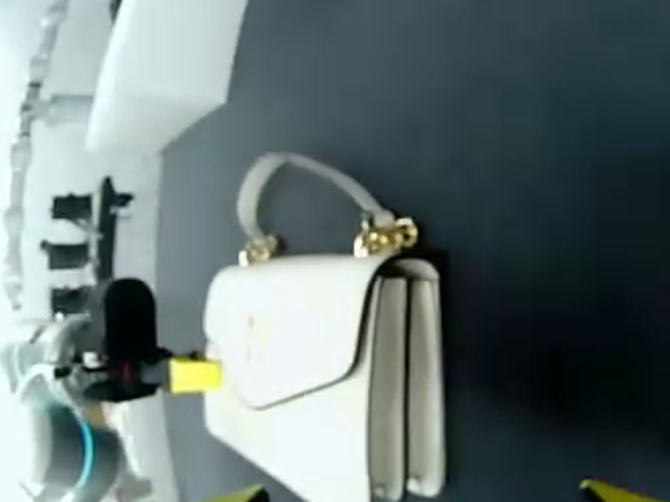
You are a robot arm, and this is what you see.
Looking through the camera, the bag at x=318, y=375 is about 20 centimetres away.
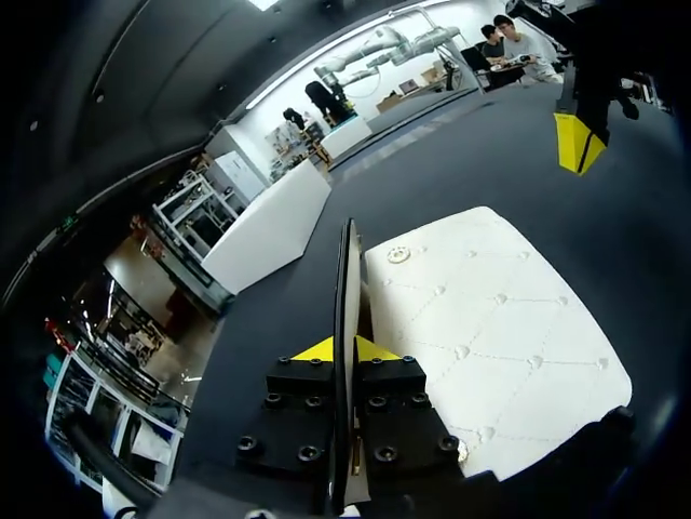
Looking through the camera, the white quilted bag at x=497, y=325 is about 10 centimetres away.
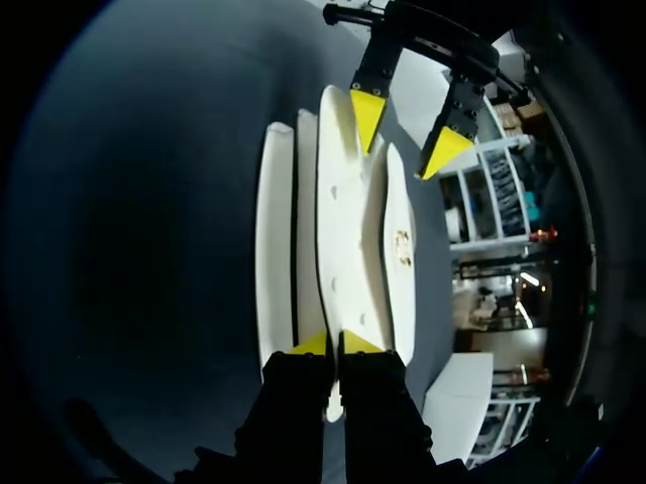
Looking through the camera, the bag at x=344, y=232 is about 12 centimetres away.
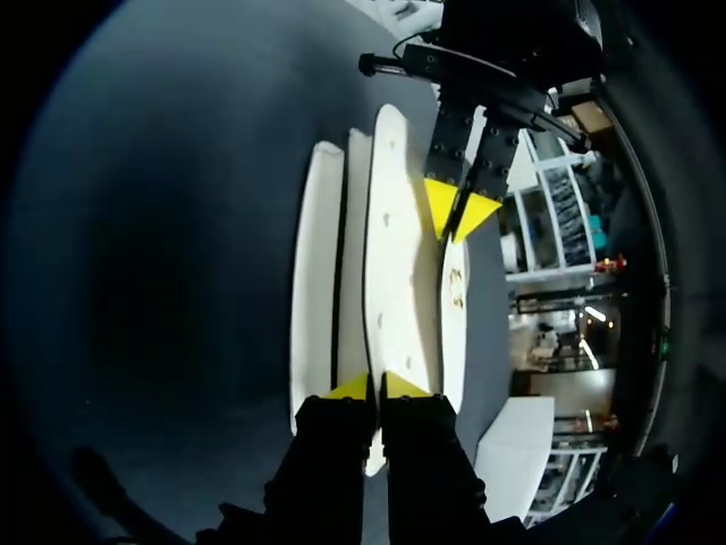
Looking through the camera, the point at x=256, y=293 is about 11 centimetres away.
